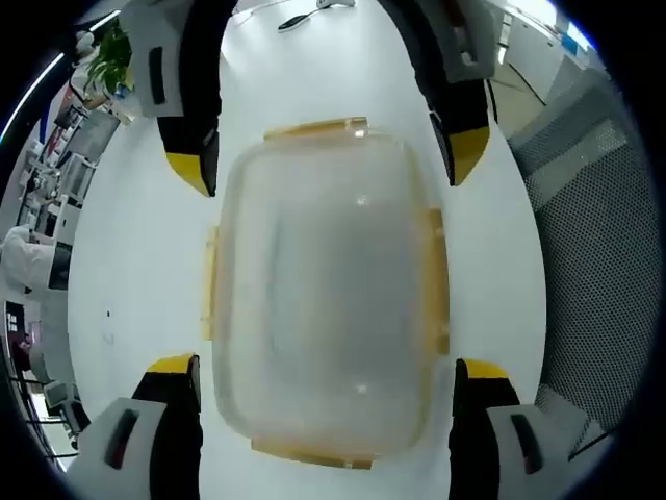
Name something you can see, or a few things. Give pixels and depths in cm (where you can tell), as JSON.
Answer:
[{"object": "white table", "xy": [125, 271]}, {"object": "yellow latches", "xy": [437, 281], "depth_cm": 15.0}, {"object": "clear plastic food container", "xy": [328, 292]}, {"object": "grey mesh chair", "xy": [583, 229]}]

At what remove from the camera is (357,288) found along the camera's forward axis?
0.161 m

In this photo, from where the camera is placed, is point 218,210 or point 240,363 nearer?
point 240,363

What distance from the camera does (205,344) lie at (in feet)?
0.581

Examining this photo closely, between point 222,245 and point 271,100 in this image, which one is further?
point 271,100

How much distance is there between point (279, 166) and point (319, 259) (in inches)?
4.13

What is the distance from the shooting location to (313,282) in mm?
169

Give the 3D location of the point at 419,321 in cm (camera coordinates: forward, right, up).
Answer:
(14.7, 6.5, -4.6)

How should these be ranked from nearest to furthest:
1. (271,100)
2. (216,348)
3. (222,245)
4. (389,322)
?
(389,322)
(216,348)
(222,245)
(271,100)

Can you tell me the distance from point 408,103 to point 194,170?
0.738 feet

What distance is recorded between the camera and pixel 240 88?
26.2cm

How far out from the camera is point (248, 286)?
0.179 meters

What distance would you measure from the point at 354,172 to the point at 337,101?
109 millimetres

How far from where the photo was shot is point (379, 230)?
0.548ft

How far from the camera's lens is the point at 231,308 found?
0.586 feet

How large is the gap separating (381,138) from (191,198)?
0.726 ft

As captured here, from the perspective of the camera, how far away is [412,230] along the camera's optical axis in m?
0.162

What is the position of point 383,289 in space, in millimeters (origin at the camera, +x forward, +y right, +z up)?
(157, 39, -23)
